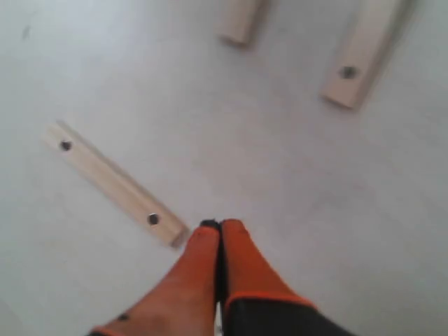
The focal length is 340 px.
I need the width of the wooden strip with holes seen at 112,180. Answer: 0.7 in.
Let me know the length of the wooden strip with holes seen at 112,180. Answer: 4.6 in.
